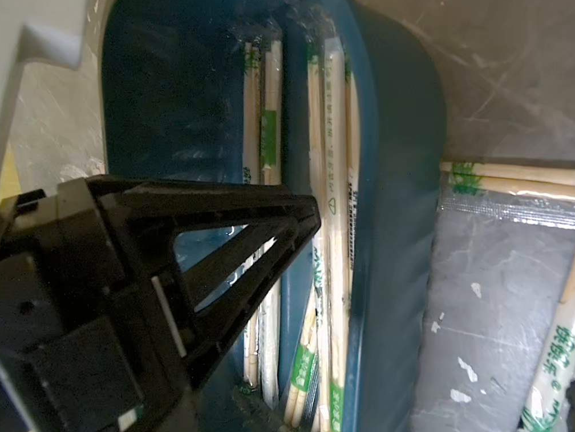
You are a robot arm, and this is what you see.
Guess how far pixel x=181, y=396 is from the lens.
=> ~10.2 cm
Depth to pixel x=221, y=349, please.
=> ~14.6 cm
Is pixel x=333, y=71 nearer the camera than pixel x=179, y=426, or is it the reverse?
=> pixel x=179, y=426
Distance, pixel x=316, y=32 to pixel x=179, y=426?
=> ~14.8 cm
Estimate the distance that separates pixel x=308, y=54 and pixel x=181, y=396.
=> ~14.2 cm
I want to know how far pixel x=316, y=32 is from the camera.
=> ~17.3 cm
